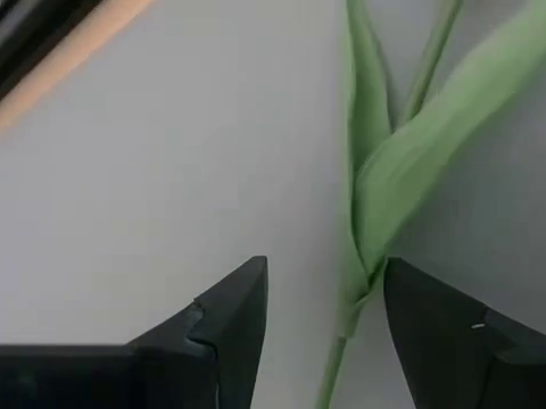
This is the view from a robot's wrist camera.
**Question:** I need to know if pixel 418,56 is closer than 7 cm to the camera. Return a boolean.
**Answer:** False

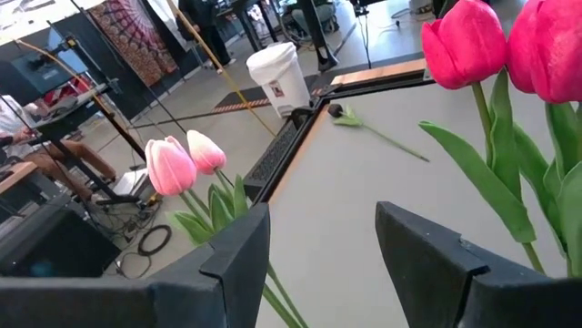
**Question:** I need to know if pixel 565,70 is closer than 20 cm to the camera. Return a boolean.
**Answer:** True

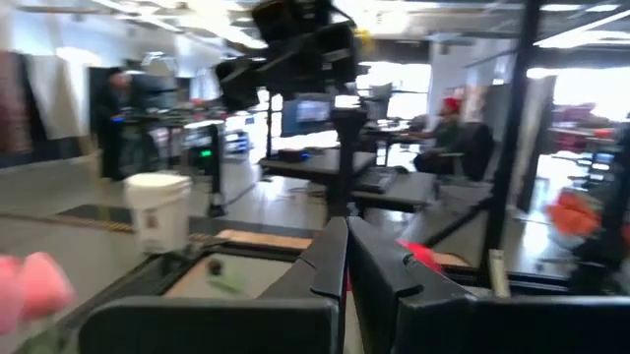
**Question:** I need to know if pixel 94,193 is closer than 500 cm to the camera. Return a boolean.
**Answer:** True

